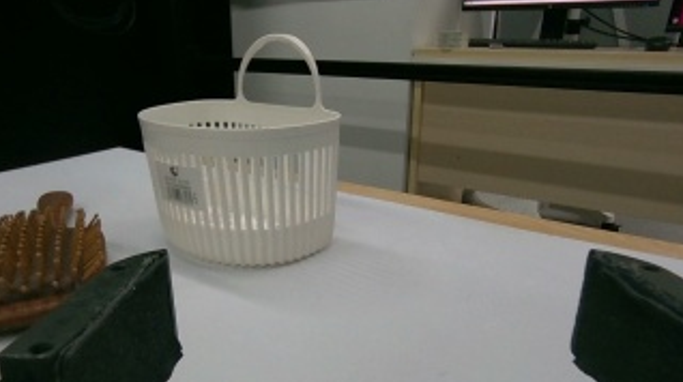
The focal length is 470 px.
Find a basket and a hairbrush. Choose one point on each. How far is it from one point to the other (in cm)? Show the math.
Basket: at (243, 183), depth ≈ 30.9 cm
Hairbrush: at (22, 267), depth ≈ 27.1 cm
Offset in the image plane ≈ 13.4 cm
Depth offset = 30.9 − 27.1 = 3.8 cm
Total distance = √(offset in the image plane² + depth offset²) = √(13.4² + 3.8²) = 13.9 cm
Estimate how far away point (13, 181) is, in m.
0.541
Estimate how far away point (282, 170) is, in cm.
31.3
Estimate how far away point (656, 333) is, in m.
0.075
